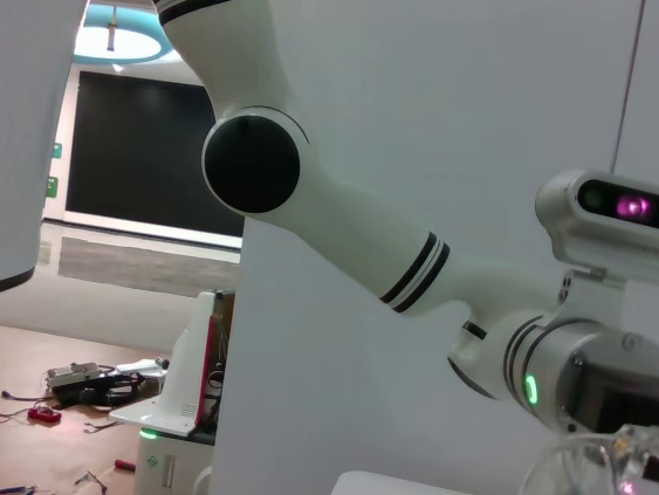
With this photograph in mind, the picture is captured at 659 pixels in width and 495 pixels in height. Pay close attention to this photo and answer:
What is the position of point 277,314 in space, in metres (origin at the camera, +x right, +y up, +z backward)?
(-0.055, -0.071, -0.757)

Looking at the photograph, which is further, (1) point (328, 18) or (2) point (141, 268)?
(2) point (141, 268)

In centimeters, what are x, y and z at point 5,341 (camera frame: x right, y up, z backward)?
(-171.2, -49.7, -381.9)

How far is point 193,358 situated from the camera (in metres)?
2.199

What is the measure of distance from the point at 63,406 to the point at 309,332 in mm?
2555

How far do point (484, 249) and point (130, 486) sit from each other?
200.9 centimetres

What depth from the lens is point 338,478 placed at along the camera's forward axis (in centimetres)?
77.0

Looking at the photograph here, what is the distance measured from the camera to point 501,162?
2.259ft

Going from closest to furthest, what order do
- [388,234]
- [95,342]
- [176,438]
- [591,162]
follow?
[388,234] < [591,162] < [176,438] < [95,342]

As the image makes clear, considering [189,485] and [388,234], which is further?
[189,485]

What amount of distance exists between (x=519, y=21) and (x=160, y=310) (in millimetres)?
4432

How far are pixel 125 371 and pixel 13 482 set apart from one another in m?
0.995

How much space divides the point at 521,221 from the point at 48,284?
471.6 cm

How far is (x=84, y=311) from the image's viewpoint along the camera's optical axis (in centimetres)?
469.3

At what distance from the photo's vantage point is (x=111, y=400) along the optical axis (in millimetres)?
3094

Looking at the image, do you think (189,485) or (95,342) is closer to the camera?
(189,485)

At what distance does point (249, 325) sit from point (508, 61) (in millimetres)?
376

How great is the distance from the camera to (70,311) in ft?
15.300

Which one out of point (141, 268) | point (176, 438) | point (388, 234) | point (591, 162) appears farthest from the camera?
point (141, 268)

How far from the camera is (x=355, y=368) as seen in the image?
75.7cm

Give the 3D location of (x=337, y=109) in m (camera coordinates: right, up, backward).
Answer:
(0.008, 0.137, -0.706)

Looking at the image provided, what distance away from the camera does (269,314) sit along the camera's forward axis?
0.758 metres

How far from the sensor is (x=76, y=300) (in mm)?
4791
